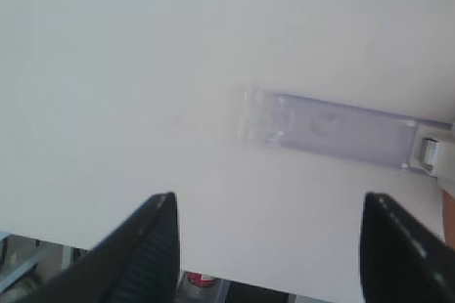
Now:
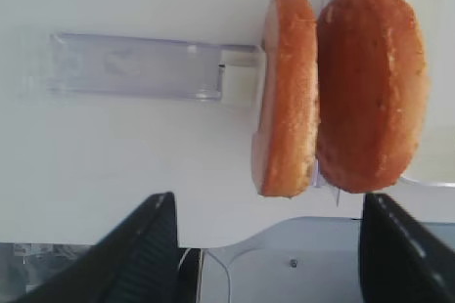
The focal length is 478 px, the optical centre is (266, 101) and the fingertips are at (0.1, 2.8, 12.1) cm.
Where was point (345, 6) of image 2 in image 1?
out of view
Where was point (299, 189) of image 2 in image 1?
out of view
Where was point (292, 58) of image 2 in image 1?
out of view
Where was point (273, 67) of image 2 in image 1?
out of view
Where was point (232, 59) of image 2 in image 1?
[433, 134]
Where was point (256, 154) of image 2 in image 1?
out of view
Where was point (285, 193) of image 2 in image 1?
out of view
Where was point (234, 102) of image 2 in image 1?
[442, 174]
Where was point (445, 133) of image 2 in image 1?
out of view
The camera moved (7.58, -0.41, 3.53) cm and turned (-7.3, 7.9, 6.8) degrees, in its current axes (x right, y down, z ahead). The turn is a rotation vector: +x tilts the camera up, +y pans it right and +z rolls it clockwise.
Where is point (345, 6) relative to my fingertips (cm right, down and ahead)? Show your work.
Match in image 1: out of view, so can't triangulate
Estimated depth ≈ 21.8 cm
Right of the camera = (x − centre x) × depth ÷ focal length = (345 − 266) × 21.8 ÷ 478 = 3.6 cm
Down from the camera = (y − centre y) × depth ÷ focal length = (6 − 101) × 21.8 ÷ 478 = -4.3 cm
From the fingertips = (right, down, depth) − fingertips = (3.6, -4.3, 21.8) − (0.1, 2.8, 12.1) = (3.5, -7.1, 9.7) cm
Is that point where the fingertips would close? no
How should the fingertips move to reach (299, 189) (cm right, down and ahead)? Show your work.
Match in image 1: out of view, so can't triangulate
Estimated depth ≈ 19.5 cm
Right of the camera = (x − centre x) × depth ÷ focal length = (299 − 266) × 19.5 ÷ 478 = 1.3 cm
Down from the camera = (y − centre y) × depth ÷ focal length = (189 − 101) × 19.5 ÷ 478 = 3.6 cm
From the fingertips = (right, down, depth) − fingertips = (1.3, 3.6, 19.5) − (0.1, 2.8, 12.1) = (1.2, 0.8, 7.4) cm
Is that point where the fingertips would close? no
